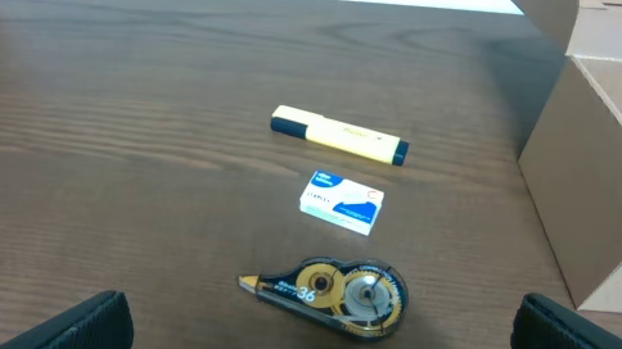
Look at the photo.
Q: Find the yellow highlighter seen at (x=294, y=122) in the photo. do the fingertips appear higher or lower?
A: lower
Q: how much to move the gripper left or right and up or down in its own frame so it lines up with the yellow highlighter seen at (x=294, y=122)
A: 0.8 in left, 1.9 in down
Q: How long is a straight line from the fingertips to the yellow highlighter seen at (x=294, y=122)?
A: 10.5 in
